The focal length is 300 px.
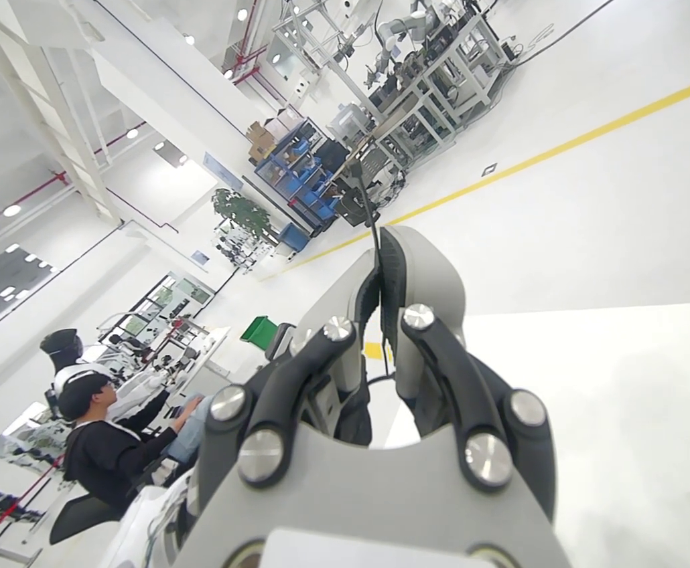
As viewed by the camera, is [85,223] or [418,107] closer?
[418,107]

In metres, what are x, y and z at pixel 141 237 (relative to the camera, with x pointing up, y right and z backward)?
(1.068, -4.322, -6.884)

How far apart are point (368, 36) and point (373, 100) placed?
2.929ft

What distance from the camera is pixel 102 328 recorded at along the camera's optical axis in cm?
614.4

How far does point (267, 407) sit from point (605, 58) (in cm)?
320.7

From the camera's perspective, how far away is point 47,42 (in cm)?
427.2

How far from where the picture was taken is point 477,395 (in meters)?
0.072

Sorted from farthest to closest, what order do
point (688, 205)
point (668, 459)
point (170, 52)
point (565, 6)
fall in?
point (170, 52)
point (565, 6)
point (688, 205)
point (668, 459)

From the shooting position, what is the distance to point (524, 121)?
225.5 centimetres

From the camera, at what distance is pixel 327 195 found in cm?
488.1

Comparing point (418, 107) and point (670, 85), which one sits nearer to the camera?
point (670, 85)

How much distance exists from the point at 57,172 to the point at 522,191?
29.034 feet

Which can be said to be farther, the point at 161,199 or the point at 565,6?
the point at 161,199

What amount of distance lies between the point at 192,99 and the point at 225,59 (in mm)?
2652

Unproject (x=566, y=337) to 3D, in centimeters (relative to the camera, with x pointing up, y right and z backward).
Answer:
(-6.8, 28.8, -36.7)

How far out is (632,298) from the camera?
3.056ft

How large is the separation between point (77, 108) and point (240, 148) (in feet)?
10.207

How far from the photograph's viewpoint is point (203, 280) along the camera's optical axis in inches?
283.48

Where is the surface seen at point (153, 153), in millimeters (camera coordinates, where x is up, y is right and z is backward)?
(3013, -4284, -6945)

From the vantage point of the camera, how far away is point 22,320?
19.314 feet

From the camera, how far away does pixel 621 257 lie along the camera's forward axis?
1029 millimetres

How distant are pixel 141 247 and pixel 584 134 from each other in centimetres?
781.7

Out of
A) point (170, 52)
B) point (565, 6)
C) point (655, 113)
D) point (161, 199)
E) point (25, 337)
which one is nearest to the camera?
point (655, 113)
